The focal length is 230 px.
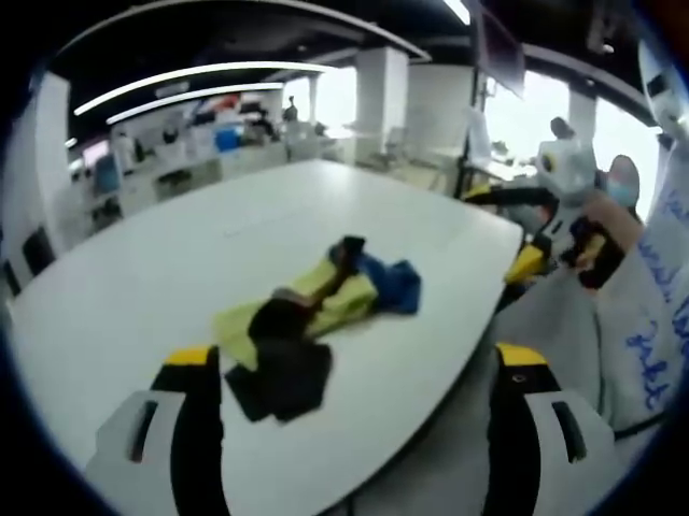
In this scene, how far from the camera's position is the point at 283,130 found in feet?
7.933

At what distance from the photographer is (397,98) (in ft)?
12.415

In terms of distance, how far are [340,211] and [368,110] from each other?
4349 millimetres

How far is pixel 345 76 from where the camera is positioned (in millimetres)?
4194

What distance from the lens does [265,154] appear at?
2.247 m

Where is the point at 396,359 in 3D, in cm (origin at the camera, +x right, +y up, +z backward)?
(5.8, -14.4, -27.9)

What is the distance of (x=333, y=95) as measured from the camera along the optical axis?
467.8 centimetres

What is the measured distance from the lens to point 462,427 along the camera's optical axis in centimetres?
19.0

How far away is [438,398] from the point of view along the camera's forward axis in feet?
0.741

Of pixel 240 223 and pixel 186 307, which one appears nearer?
pixel 186 307

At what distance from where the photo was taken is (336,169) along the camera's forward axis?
3.649 feet

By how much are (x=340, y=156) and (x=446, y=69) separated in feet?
11.149

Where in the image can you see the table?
(140, 269)

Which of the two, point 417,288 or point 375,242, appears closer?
point 417,288

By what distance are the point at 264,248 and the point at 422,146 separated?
16.235ft

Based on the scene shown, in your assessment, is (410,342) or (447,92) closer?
(410,342)

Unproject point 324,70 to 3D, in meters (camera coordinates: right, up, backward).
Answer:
(-0.714, 4.544, -4.381)

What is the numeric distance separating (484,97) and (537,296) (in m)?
1.657
